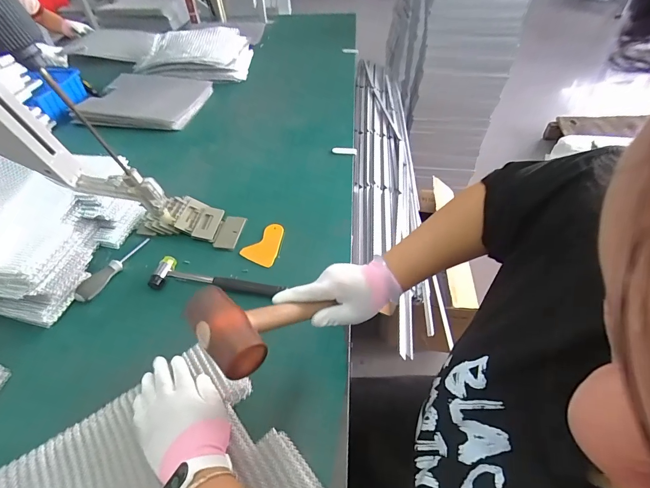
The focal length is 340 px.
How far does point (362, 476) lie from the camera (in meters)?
0.612

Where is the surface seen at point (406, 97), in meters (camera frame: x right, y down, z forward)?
(0.427, -0.771, 1.797)

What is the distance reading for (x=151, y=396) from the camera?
17.67 inches

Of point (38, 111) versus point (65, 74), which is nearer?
point (38, 111)

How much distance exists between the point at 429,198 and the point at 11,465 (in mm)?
1225

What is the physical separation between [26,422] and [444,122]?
159.8cm

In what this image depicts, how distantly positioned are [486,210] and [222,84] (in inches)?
41.83

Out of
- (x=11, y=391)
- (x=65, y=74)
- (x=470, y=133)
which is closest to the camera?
(x=11, y=391)

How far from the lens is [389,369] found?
118.2cm

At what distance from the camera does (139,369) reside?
55.3cm

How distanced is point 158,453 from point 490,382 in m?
0.377

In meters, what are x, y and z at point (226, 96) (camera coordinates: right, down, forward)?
(-0.351, -0.524, 1.213)

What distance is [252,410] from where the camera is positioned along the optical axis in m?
0.516

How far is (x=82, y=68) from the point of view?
1283 millimetres

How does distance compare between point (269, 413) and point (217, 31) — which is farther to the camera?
point (217, 31)

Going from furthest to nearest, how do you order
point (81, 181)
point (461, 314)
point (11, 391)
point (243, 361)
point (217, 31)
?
point (217, 31), point (461, 314), point (11, 391), point (243, 361), point (81, 181)

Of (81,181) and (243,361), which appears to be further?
(243,361)

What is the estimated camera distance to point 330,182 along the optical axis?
81.8cm

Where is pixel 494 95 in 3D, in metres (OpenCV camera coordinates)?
(0.683, -0.599, 1.377)

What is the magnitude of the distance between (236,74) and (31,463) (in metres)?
1.127

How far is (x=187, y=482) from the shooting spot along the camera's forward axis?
337 mm

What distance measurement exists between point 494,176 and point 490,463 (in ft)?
1.120

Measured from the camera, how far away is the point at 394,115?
4.043 ft
